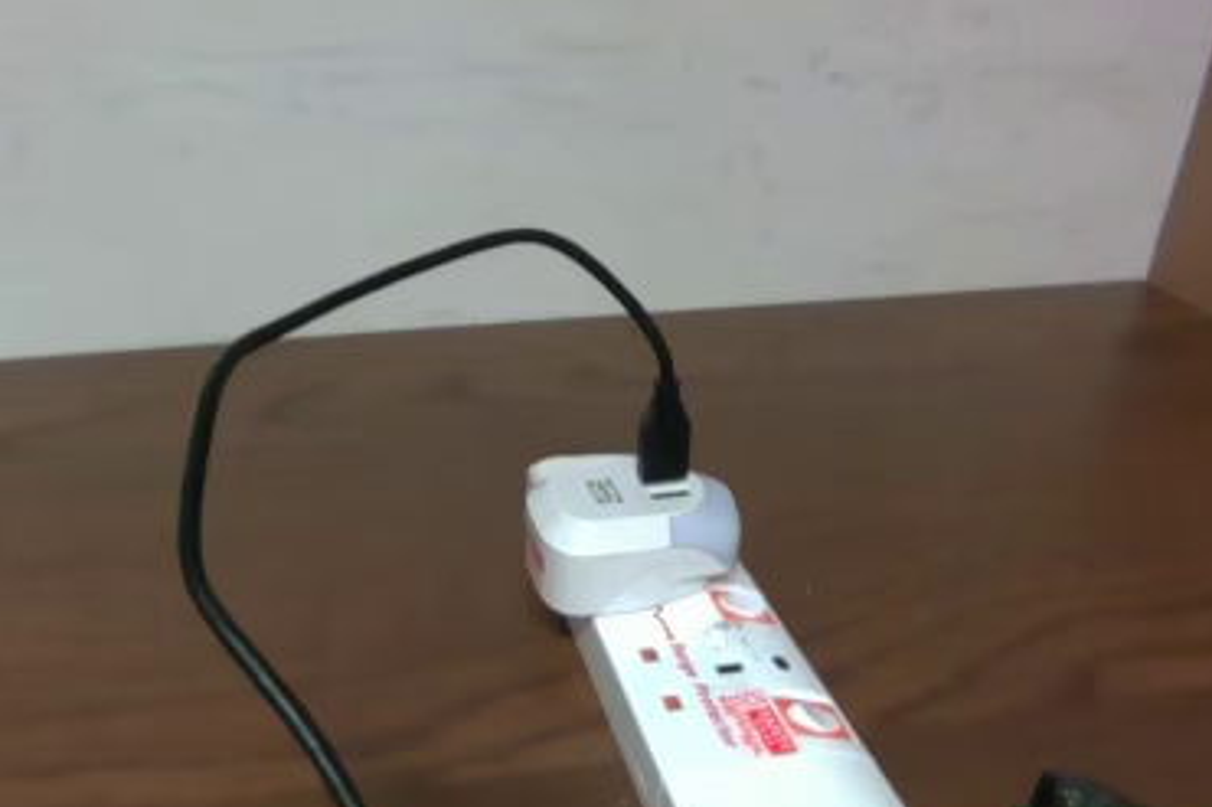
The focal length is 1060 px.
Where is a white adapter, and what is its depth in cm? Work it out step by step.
Pixel: (632, 540)
Endpoints: (530, 535), (736, 535)
Apparent span = 736 − 530 = 206 px
Actual span ≈ 6.8 cm
Depth = focal length × actual span ÷ apparent span = 1060 × 6.8 ÷ 206 = 35.0 cm
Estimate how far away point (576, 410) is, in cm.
53.8
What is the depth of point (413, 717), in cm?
35.0
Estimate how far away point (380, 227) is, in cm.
59.4
